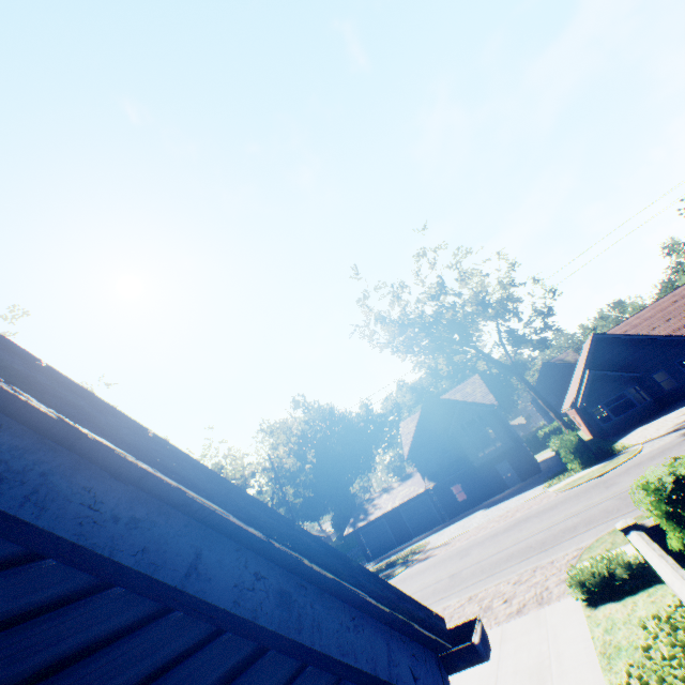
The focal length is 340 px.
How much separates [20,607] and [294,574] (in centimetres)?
84

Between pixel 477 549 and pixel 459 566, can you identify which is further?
pixel 477 549

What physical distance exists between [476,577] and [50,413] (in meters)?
17.5

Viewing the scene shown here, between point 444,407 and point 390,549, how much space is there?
16.0m

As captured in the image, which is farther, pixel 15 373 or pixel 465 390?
pixel 465 390

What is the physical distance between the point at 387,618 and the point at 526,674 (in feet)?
28.4

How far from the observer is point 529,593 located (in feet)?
33.6

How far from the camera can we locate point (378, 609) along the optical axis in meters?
1.51

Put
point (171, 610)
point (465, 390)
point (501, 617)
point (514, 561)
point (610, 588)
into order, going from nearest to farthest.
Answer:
point (171, 610)
point (610, 588)
point (501, 617)
point (514, 561)
point (465, 390)

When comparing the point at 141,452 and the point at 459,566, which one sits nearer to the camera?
the point at 141,452

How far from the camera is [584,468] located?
2255 centimetres

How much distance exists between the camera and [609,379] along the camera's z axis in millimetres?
29375

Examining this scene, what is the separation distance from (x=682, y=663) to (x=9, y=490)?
29.4ft

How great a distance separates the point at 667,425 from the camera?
21578 mm

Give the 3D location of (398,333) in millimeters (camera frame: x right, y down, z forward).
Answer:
(4627, -749, 28203)

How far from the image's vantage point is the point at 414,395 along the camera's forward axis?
2972 inches

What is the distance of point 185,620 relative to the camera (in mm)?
1328

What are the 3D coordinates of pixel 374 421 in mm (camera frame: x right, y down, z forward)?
(6459, 16092, 70062)

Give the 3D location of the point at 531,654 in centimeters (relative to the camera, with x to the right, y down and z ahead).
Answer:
(420, 694, 761)

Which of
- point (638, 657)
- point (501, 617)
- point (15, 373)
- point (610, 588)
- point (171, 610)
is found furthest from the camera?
point (501, 617)

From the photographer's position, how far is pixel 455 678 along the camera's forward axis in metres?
8.32

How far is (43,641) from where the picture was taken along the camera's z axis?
3.29ft

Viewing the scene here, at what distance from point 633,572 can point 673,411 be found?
23710 millimetres
